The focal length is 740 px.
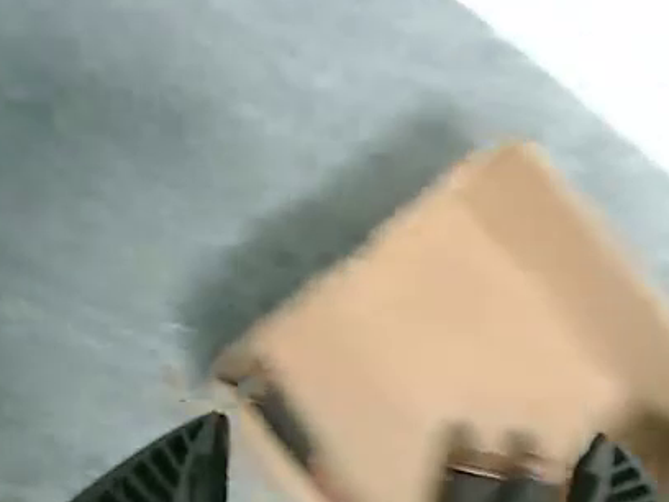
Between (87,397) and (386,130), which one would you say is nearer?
(87,397)

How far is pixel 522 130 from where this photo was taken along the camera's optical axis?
0.347 m

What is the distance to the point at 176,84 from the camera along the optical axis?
1.017ft

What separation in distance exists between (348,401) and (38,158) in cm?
15.4

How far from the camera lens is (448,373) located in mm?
302

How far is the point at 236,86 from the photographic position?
31.7 centimetres

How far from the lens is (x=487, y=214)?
1.053 feet

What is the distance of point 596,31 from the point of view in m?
0.339

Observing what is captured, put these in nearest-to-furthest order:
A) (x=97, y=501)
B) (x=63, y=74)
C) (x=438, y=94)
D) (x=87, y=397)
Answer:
1. (x=97, y=501)
2. (x=87, y=397)
3. (x=63, y=74)
4. (x=438, y=94)

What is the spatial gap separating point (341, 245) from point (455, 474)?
10.1cm

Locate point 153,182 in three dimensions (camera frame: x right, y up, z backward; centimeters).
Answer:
(-7.3, 2.7, -29.5)

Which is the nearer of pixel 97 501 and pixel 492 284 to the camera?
pixel 97 501

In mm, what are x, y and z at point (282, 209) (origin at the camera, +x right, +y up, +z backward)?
(-21, 17, -306)

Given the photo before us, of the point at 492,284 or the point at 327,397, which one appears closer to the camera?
the point at 327,397

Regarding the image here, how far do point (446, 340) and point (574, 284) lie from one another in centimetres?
5.6

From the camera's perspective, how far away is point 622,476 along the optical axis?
0.108 m

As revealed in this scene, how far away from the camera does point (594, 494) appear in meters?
0.105

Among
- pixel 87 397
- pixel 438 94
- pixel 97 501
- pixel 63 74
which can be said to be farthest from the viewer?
pixel 438 94

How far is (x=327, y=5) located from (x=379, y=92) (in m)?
0.047

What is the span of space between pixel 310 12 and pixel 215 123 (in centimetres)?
7.1

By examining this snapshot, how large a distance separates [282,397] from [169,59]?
5.91 inches

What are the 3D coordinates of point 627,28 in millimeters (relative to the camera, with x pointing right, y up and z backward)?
(123, 93, -329)

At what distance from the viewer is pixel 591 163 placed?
1.152ft
